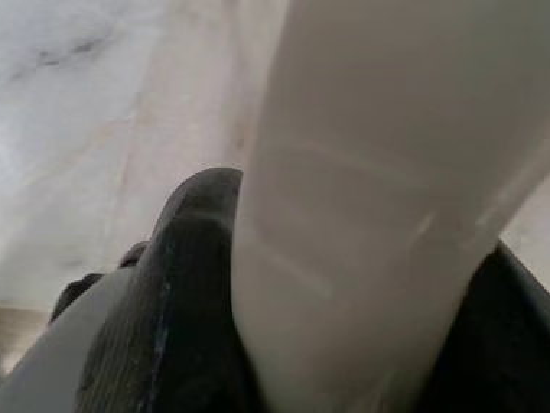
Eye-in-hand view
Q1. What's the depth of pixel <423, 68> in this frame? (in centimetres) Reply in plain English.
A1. Depth: 7.5 cm.

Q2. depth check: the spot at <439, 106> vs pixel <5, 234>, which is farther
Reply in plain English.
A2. Farther: pixel <5, 234>

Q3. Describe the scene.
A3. A smooth, pale, slightly shiny object takes up much of the view, with dark gripper fingers on either side of it. Behind is a whitish, marble-like surface with grey and pinkish veining. The picture is close up and rather blurry.

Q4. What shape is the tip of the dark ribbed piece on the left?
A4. Its tip is rounded.

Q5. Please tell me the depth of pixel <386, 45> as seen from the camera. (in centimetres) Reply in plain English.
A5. Somewhere near 7.5 cm.

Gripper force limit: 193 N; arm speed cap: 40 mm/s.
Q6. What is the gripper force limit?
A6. The gripper force limit is 193 N.

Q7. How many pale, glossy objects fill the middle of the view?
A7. There is one.

